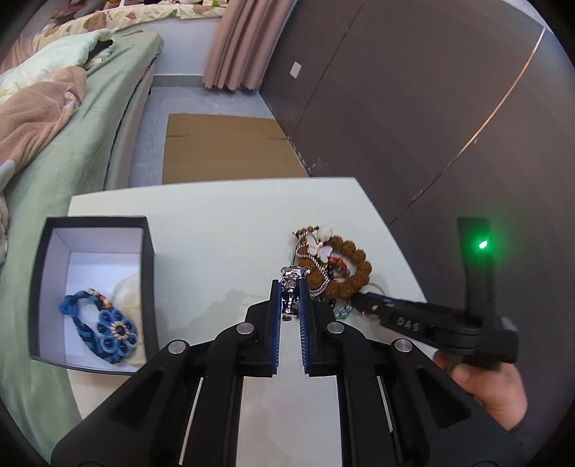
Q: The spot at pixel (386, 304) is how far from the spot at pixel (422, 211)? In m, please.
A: 0.581 meters or so.
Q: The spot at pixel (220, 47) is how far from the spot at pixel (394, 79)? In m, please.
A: 1.076 meters or so.
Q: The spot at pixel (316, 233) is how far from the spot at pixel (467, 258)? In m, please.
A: 0.158 meters or so.
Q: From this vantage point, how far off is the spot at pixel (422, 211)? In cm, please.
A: About 60.5 centimeters from the camera.
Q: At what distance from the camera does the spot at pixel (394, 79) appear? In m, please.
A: Approximately 0.585 meters.
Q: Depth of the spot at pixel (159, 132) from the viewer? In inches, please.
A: Looks like 35.7 inches.
